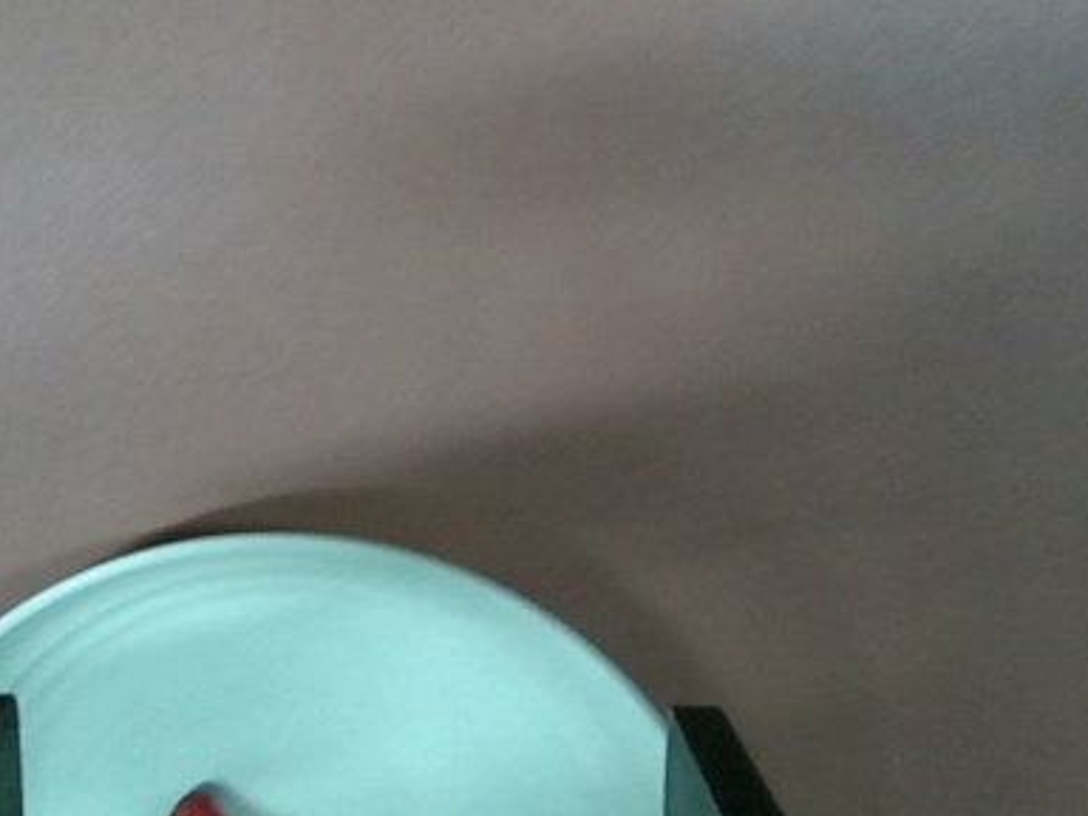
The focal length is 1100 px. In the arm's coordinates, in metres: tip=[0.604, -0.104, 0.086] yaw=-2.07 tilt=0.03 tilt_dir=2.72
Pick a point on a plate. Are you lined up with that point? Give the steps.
Plate: pixel (434, 681)
Spot straight below the gripper: (366, 591)
Gap right in the picture ≈ 0.015 m
Gap up in the picture ≈ -0.024 m
Picture right, in the arm's axes = (cos(yaw), sin(yaw)) = (cos(-2.07), sin(-2.07)) = (-0.479, -0.878)
Picture up, in the arm's axes = (-sin(yaw), cos(yaw)) = (0.878, -0.479)
Move = gap right × picture right + gap up × picture up = 0.015 × (-0.479, -0.878) + (-0.024) × (0.878, -0.479) = (-0.028, -0.002) m
Goal = tip + move = (0.604, -0.104) + (-0.028, -0.002) = (0.576, -0.106) m
Distance to move = √((-0.028)² + (-0.002)²) = 0.028 m
Lined up (within 0.02 m)? 0.028 ≥ 0.02, so no
